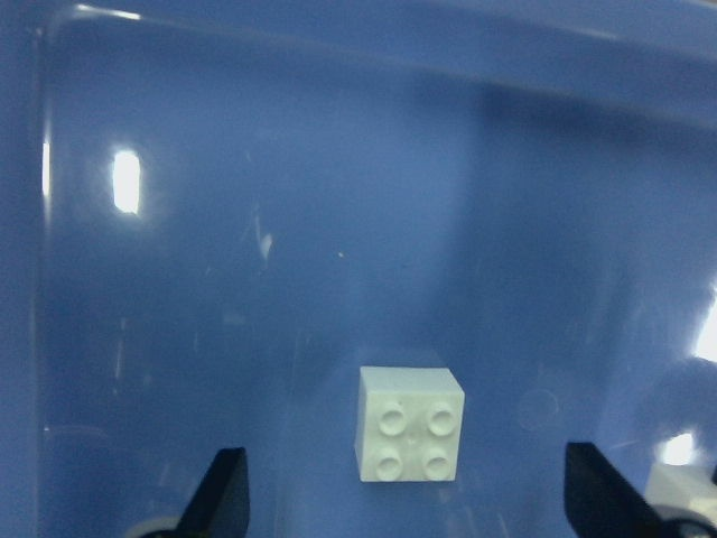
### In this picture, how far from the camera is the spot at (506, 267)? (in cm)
Approximately 18.9 centimeters.

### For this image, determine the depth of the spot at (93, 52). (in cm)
Around 15.4 centimeters.

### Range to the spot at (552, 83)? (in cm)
I'd say 17.5 centimeters.

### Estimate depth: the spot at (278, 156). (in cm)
It's about 17.1 centimeters away.

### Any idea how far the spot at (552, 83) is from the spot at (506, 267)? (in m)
0.064 meters or so.

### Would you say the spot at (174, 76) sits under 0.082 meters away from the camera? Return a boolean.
False

